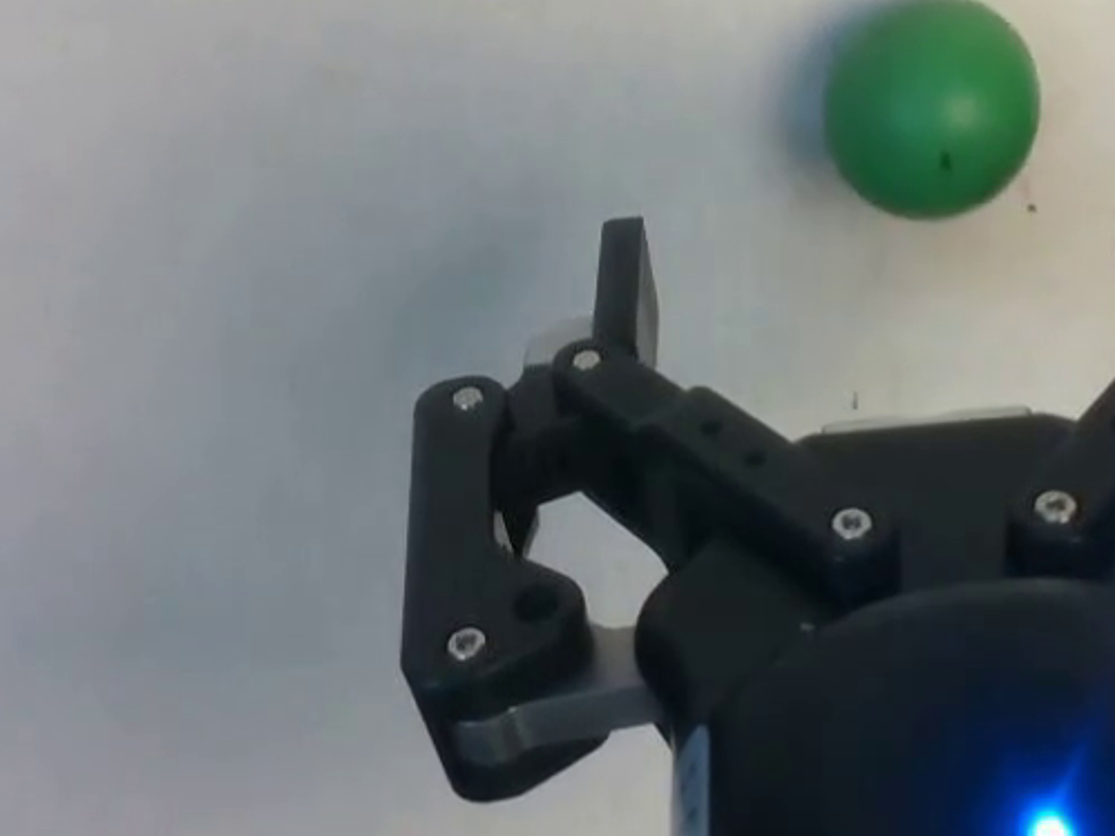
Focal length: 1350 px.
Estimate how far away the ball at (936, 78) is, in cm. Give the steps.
True size ≈ 4.3 cm
Edge pixels: (856, 194), (987, 7)
Size in pixels = sqrt((987 - 856)^2 + (194 - 7)^2) = 228 px
Distance from the camera = focal length * true size / size in pixels = 1350 * 4.3 / 228 = 25.5 cm
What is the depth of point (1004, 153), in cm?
26.2
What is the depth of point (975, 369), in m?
0.34
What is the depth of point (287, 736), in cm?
41.6
